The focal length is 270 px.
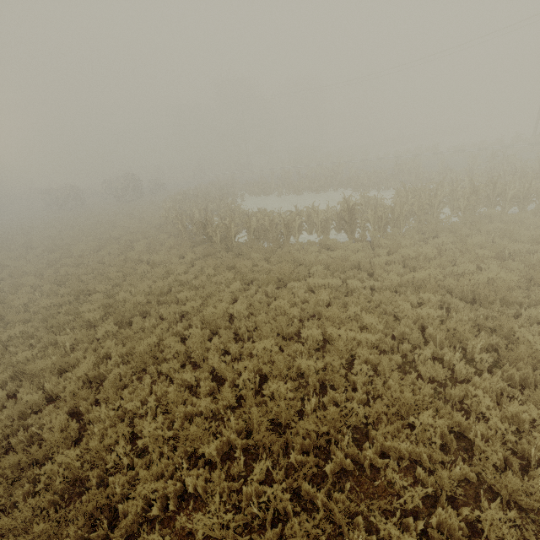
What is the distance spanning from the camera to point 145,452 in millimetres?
5172

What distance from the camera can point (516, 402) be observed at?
4.54 m

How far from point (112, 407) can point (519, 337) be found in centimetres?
916

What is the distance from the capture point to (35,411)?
6488 millimetres

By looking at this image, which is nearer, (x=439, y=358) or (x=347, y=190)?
(x=439, y=358)

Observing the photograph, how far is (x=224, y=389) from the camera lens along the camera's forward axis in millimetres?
5582

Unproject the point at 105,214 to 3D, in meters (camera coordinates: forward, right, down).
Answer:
(29.41, -17.87, -6.02)

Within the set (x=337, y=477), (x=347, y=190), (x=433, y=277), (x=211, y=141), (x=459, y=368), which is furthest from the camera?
(x=211, y=141)

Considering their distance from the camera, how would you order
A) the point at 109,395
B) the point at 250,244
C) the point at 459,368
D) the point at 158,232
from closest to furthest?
1. the point at 459,368
2. the point at 109,395
3. the point at 250,244
4. the point at 158,232

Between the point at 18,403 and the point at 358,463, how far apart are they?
7670 millimetres

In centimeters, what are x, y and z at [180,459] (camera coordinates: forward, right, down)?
(485, -160, 340)

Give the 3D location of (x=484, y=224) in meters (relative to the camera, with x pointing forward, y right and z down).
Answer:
(11.62, 9.24, -1.94)

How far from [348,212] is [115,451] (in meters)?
12.1

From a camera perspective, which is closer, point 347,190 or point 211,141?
point 347,190

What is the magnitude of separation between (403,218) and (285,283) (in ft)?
25.8

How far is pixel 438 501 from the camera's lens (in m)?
3.88

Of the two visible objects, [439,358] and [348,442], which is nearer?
[348,442]

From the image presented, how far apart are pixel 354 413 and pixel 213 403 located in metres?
2.80

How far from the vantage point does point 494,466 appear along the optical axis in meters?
4.16

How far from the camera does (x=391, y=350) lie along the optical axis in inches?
259

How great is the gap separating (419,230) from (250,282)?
8.09 m

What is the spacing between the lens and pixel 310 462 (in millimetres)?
4160

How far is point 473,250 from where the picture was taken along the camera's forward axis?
9930 mm
